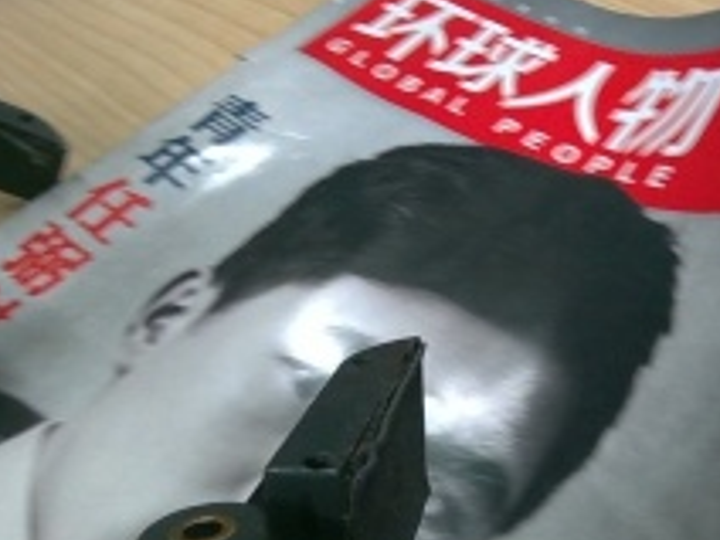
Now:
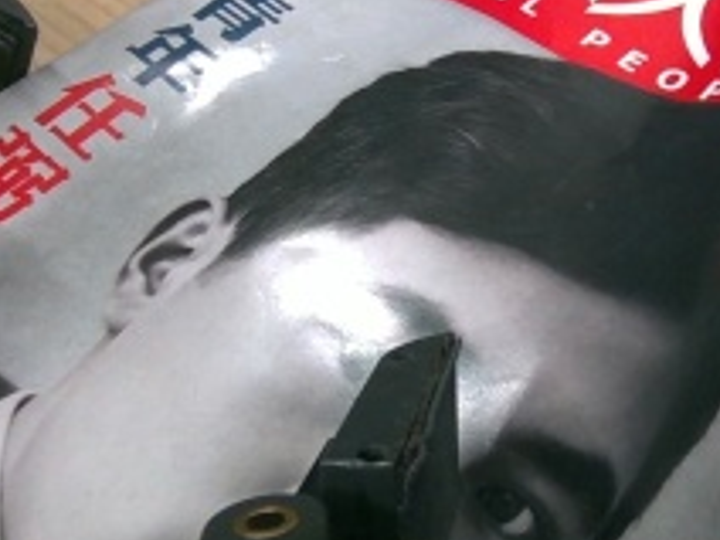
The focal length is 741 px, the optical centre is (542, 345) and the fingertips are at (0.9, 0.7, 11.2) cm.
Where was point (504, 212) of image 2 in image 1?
[426, 264]
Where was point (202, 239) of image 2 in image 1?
[192, 300]
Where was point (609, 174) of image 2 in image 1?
[512, 232]
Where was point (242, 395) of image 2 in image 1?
[218, 414]
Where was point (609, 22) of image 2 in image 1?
[519, 112]
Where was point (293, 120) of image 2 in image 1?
[268, 205]
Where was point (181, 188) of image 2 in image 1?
[178, 262]
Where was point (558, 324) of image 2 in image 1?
[465, 352]
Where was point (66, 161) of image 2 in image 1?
[89, 246]
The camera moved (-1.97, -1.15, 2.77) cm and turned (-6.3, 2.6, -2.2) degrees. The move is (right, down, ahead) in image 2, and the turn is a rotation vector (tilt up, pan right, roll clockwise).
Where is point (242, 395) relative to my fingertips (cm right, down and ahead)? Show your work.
In image 1: (218, 414)
Lens distortion: small
Corrected for the turn = (218, 414) rotated by (6.3, -2.6, 2.2) degrees = (177, 320)
Disparity in y = 320 − 395 = -75 px
Pixels from centre = 320 − 345 = -25 px
Depth = (focal length × move down − pixels from centre × move ahead) ÷ disparity = (741 × (-1.15) − (-25) × 2.77) ÷ (-75) = (-852.15 − (-69.25)) ÷ (-75) = -782.9 ÷ (-75) = 10.4 cm
Right of the camera = (x − centre x) × depth ÷ focal length = (242 − 542) × 10.4 ÷ 741 = -4.2 cm
Down from the camera = (y − centre y) × depth ÷ focal length = (395 − 345) × 10.4 ÷ 741 = 0.7 cm
From the fingertips = (right, down, depth) − fingertips = (-4.2, 0.7, 10.4) − (0.9, 0.7, 11.2) = (-5.1, 0.0, -0.8) cm
If I closed now, would that point be between the fingertips? no
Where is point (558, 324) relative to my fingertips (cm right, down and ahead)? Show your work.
In image 1: (465, 352)
Lens distortion: small
Corrected for the turn = (465, 352) rotated by (6.3, -2.6, 2.2) degrees = (432, 266)
Disparity in x = 432 − 558 = -126 px
Pixels from centre = 432 − 542 = -110 px
Depth = (focal length × move right − pixels from centre × move ahead) ÷ disparity = (741 × (-1.97) − (-110) × 2.77) ÷ (-126) = (-1459.77 − (-304.7)) ÷ (-126) = -1155.07 ÷ (-126) = 9.2 cm
Right of the camera = (x − centre x) × depth ÷ focal length = (558 − 542) × 9.2 ÷ 741 = 0.2 cm
Down from the camera = (y − centre y) × depth ÷ focal length = (324 − 345) × 9.2 ÷ 741 = -0.3 cm
From the fingertips = (right, down, depth) − fingertips = (0.2, -0.3, 9.2) − (0.9, 0.7, 11.2) = (-0.7, -1.0, -2.0) cm
If I closed now, would that point be between the fingertips? maybe
